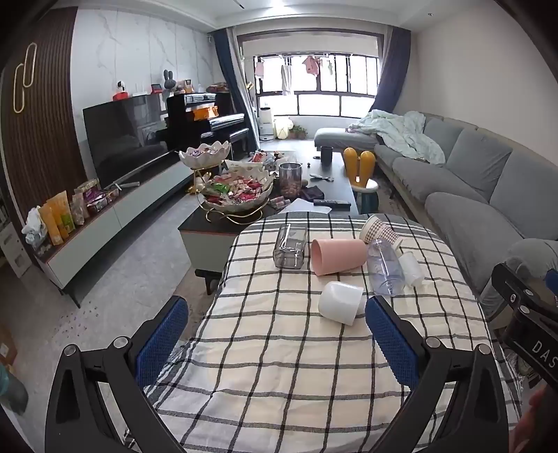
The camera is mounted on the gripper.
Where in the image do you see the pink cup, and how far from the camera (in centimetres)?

(337, 256), 39.9cm

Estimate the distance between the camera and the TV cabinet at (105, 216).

109.2cm

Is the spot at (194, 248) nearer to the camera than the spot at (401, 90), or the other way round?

the spot at (194, 248)

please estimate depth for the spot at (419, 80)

207.2cm

